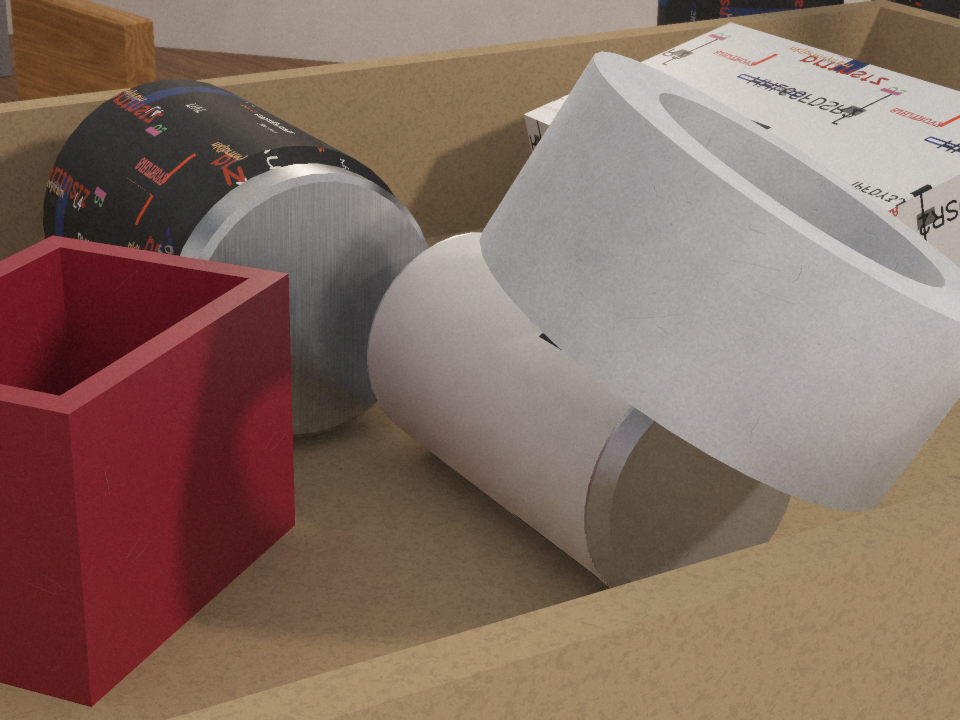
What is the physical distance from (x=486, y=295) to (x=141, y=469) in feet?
0.38

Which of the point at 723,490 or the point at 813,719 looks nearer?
the point at 813,719

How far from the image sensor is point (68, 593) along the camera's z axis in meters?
0.41

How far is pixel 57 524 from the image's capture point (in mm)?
404

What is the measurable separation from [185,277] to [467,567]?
0.11 meters

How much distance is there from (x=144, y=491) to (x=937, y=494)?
0.591 ft

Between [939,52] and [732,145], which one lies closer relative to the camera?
[732,145]

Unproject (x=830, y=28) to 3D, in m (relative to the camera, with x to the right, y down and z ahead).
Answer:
(0.155, -0.147, 0.809)

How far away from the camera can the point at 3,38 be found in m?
3.78

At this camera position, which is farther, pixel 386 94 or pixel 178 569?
pixel 386 94

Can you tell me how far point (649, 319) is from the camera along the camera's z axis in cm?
36.6

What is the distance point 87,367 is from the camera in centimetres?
50.3

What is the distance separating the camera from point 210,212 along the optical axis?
0.52 m

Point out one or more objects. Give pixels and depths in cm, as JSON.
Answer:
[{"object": "bin", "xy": [132, 451], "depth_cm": 41.8}]

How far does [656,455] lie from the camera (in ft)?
1.44

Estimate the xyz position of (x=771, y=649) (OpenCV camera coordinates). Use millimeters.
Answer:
(54, 54, 338)

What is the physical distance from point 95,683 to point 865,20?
0.53 meters

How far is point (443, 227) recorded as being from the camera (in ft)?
2.42
